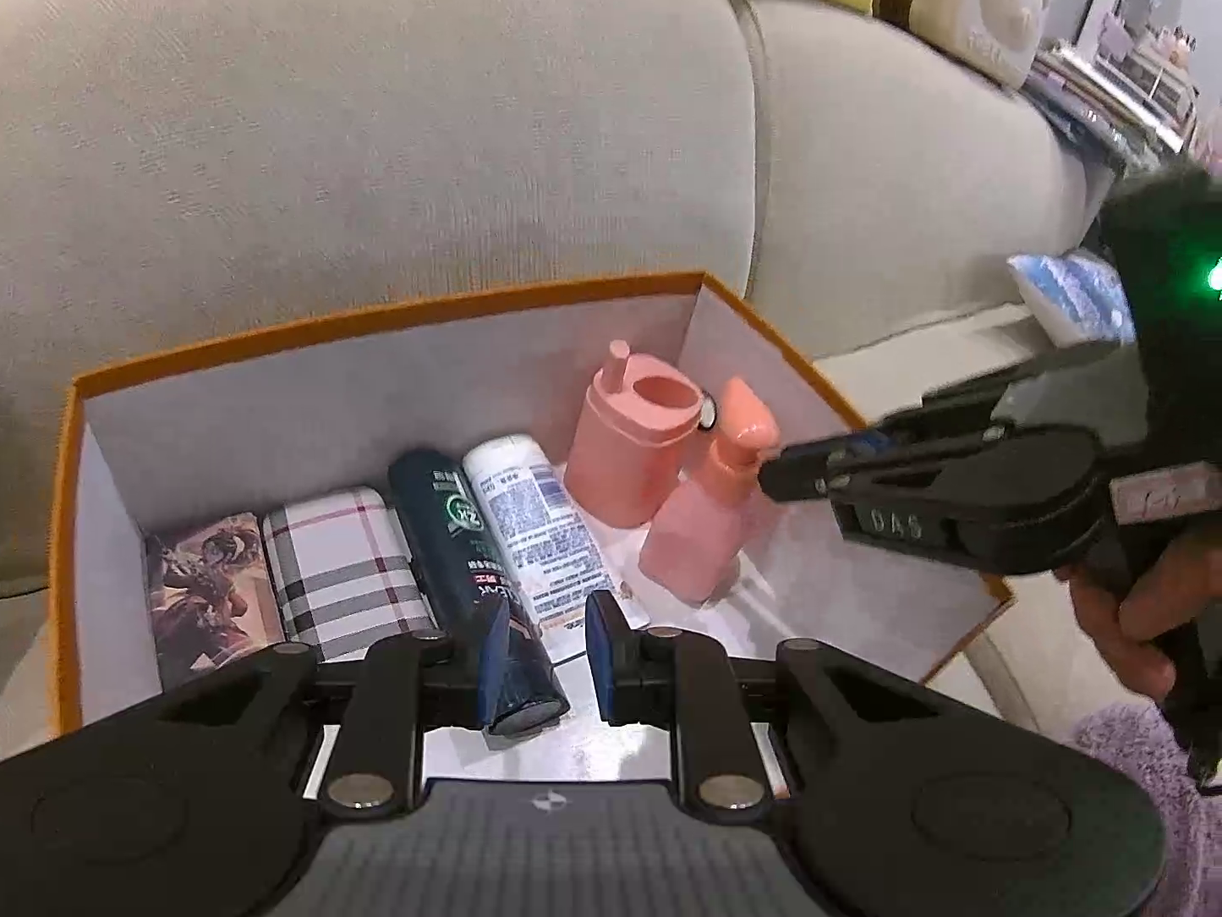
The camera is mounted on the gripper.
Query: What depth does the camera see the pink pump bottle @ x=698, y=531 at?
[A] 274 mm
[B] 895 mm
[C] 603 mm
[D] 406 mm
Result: A
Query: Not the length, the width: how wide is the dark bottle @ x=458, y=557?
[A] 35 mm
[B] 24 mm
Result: A
